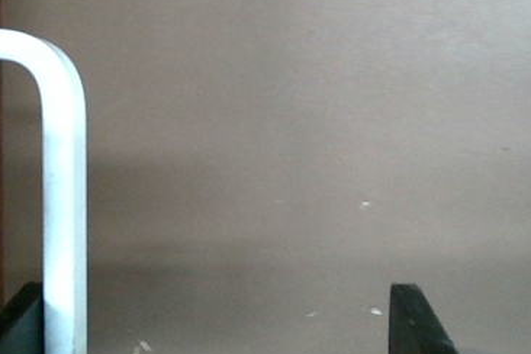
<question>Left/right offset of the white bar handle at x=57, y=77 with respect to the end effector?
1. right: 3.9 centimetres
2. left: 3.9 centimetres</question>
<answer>2</answer>
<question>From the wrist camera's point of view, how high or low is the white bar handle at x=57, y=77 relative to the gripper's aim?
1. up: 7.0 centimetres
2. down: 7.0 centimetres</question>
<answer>1</answer>
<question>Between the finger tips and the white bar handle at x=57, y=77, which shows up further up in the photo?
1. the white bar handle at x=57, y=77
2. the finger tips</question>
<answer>1</answer>
